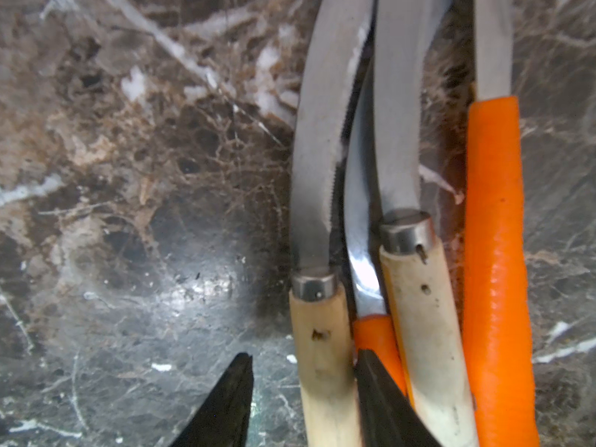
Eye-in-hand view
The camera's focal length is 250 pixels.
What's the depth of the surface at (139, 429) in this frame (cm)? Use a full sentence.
The depth of the surface at (139, 429) is 12.3 cm.
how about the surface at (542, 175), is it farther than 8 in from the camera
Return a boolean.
false
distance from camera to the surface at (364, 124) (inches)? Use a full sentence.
Relative to the camera, the surface at (364, 124) sits at a depth of 3.3 in.
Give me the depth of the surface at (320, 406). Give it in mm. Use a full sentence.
The surface at (320, 406) is at a depth of 89 mm.
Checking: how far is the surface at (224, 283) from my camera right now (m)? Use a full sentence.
The camera is separated from the surface at (224, 283) by 0.101 m.
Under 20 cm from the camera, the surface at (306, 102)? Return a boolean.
true
